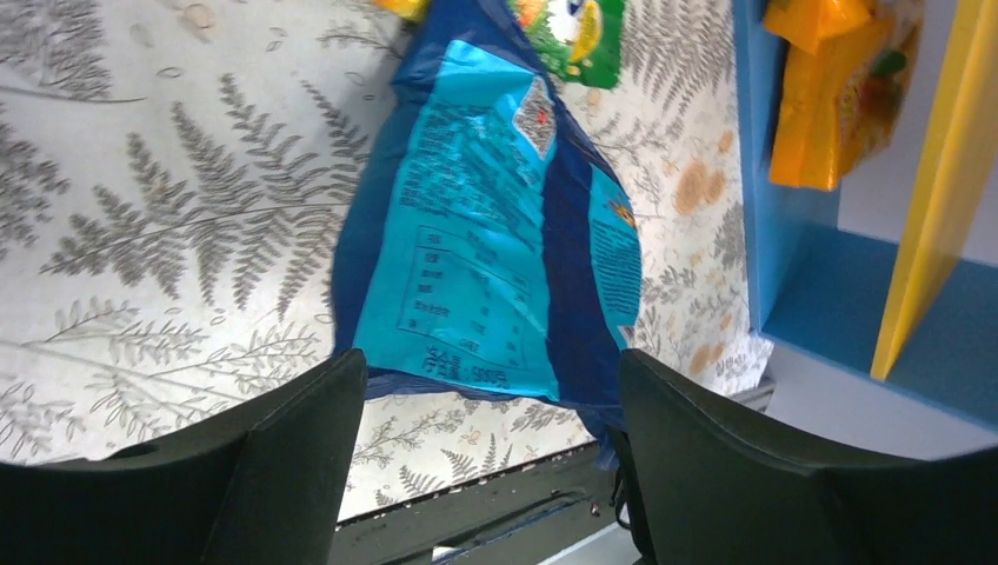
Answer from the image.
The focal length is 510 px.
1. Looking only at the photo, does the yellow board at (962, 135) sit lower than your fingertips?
no
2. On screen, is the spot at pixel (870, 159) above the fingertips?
yes
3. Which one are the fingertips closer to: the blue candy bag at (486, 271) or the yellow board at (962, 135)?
the blue candy bag
